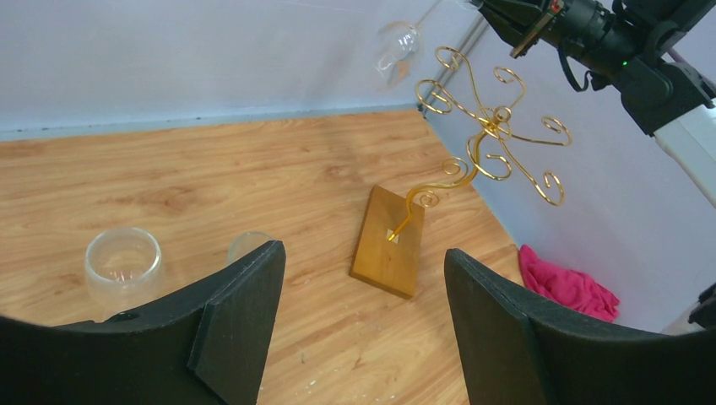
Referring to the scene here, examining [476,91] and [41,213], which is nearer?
[41,213]

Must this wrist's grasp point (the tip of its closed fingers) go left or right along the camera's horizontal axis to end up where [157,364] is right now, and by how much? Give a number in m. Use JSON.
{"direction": "left", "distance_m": 0.034}

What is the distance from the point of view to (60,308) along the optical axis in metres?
0.435

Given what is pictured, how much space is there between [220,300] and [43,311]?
49.6 cm

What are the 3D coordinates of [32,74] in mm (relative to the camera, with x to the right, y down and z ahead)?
(-452, -179, 491)

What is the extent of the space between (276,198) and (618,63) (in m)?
0.529

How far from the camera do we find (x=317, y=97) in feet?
2.698

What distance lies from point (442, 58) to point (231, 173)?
23.91 inches

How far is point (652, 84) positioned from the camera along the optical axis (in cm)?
37.1

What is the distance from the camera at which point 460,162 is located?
0.959 meters

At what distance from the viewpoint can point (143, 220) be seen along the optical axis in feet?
1.753

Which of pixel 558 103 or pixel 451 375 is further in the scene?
pixel 558 103

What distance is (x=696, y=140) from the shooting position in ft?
1.193

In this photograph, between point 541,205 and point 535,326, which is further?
point 541,205

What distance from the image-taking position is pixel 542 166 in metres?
0.846

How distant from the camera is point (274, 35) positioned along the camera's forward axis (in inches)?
24.88

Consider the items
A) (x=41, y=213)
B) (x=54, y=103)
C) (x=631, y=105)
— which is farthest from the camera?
(x=54, y=103)

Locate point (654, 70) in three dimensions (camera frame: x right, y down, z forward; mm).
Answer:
(299, -140, 371)

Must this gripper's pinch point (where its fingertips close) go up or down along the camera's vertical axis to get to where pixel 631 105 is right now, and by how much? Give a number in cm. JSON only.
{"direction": "up", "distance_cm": 12.8}

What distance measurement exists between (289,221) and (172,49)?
0.327 m

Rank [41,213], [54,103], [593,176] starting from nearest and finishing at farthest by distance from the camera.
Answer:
[41,213], [54,103], [593,176]

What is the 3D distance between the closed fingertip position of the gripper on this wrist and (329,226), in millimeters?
524

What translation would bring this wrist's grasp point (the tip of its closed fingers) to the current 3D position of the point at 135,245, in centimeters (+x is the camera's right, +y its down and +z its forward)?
(-22.6, 2.1, 20.8)

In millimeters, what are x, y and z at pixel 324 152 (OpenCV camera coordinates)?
(-84, -114, 770)

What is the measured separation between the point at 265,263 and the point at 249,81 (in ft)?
2.127

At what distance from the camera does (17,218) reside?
0.469 meters

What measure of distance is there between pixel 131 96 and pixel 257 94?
0.221 metres
